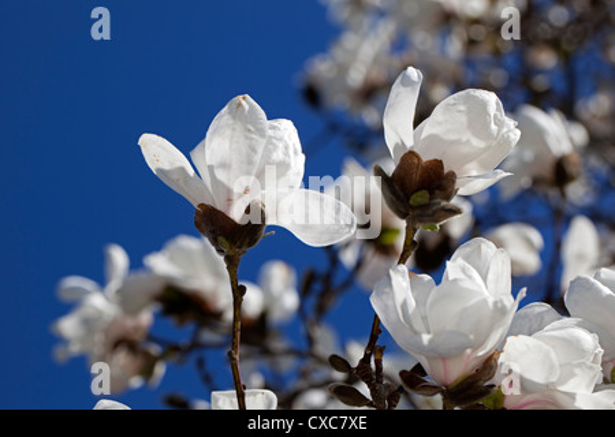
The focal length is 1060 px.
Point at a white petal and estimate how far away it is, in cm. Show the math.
Position in the image: (234, 149)
Opposite edges: (222, 210), (246, 96)
Size in the image = sqrt((246 - 222)^2 + (210 - 96)^2) = 116 px
Actual size: about 4.6 cm
Depth = focal length * actual size / size in the image = 1060 * 4.6 / 116 = 42.0 cm
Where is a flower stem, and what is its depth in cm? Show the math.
Position in the image: (376, 318)
Opposite edges: (364, 381), (413, 220)
Size in the image = sqrt((413 - 364)^2 + (381 - 220)^2) = 168 px
Actual size: about 6.8 cm
Depth = focal length * actual size / size in the image = 1060 * 6.8 / 168 = 42.9 cm
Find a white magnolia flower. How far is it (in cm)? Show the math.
Position in the image: (252, 172)
Opposite edges: (145, 134), (353, 221)
Size in the image = sqrt((353 - 145)^2 + (221 - 134)^2) = 225 px
Actual size: about 8.9 cm
Depth = focal length * actual size / size in the image = 1060 * 8.9 / 225 = 41.9 cm
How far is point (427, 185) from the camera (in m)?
0.426
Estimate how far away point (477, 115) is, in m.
0.420
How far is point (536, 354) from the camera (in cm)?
38.0
